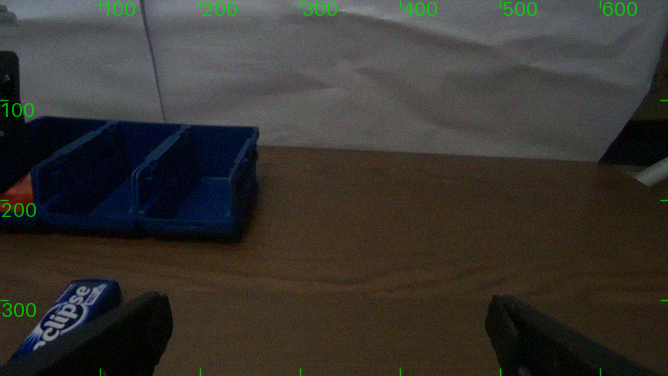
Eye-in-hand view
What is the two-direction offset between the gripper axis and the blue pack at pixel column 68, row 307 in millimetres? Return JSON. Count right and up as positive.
{"right_mm": -205, "up_mm": -128}
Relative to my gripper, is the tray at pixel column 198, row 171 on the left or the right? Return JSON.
{"answer": "left"}
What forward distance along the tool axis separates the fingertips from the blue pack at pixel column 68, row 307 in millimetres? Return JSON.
{"answer_mm": 110}
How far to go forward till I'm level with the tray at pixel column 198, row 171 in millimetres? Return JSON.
{"answer_mm": 361}
